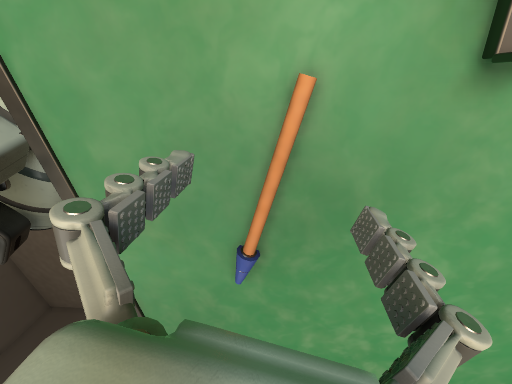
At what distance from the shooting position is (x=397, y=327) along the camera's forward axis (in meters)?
0.092

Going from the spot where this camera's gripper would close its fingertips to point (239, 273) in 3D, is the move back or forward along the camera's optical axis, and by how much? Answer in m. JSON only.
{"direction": "forward", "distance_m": 0.145}

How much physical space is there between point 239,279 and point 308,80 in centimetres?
25.3

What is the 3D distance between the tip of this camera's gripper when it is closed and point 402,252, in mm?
77

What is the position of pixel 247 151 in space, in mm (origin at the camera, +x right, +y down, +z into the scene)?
(-9, -43, 232)

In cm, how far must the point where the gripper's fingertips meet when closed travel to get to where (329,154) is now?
10.3

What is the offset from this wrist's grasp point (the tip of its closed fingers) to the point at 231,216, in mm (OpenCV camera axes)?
(-44, 29, 125)

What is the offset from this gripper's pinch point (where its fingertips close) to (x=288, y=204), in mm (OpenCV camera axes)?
(25, 13, 106)

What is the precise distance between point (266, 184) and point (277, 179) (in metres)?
0.013

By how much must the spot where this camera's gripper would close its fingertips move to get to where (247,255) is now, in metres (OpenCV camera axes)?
(-0.024, 0.079, 0.129)

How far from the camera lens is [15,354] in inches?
62.89

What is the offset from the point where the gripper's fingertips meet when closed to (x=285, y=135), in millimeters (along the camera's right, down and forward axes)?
(14, -53, 55)

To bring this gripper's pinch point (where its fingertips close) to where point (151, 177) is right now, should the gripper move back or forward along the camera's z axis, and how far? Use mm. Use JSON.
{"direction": "back", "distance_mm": 44}

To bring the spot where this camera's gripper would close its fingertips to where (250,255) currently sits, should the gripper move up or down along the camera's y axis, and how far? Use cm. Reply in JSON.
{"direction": "down", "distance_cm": 8.0}

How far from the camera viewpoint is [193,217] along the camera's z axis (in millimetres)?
283

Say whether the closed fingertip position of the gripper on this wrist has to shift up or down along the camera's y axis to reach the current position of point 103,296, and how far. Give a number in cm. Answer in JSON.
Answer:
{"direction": "down", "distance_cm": 2.7}

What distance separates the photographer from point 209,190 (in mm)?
261

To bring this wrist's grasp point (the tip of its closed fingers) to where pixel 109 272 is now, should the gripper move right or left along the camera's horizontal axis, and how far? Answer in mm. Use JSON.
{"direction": "left", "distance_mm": 54}

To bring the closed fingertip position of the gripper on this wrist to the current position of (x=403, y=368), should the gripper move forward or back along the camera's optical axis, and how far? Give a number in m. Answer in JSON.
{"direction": "back", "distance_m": 0.089}
